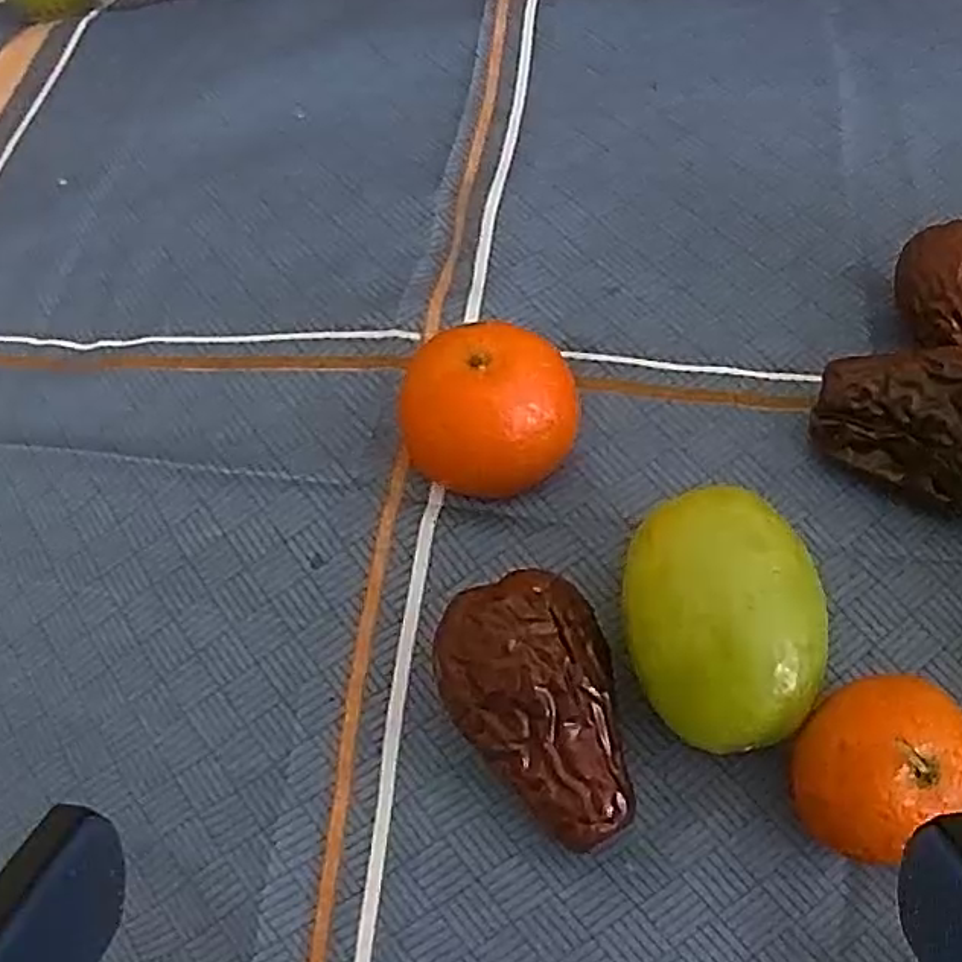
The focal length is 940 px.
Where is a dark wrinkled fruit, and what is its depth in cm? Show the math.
Pixel: (525, 665)
Endpoints: (492, 583), (589, 849)
Size in pixels = sqrt((589 - 492)^2 + (849 - 583)^2) = 283 px
True size ≈ 5.3 cm
Depth = focal length * true size / size in pixels = 940 * 5.3 / 283 = 17.6 cm
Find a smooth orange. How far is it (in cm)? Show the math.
Pixel: (490, 405)
Endpoints: (398, 409), (577, 409)
Size in pixels = 577 - 398 = 179 px
True size ≈ 3.8 cm
Depth = focal length * true size / size in pixels = 940 * 3.8 / 179 = 20.0 cm
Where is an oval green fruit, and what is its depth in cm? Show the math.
Pixel: (719, 583)
Endpoints: (706, 488), (744, 749)
Size in pixels = sqrt((744 - 706)^2 + (749 - 488)^2) = 264 px
True size ≈ 4.8 cm
Depth = focal length * true size / size in pixels = 940 * 4.8 / 264 = 17.1 cm
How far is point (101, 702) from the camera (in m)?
0.203
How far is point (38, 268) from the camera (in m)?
0.266
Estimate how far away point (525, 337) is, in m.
0.197
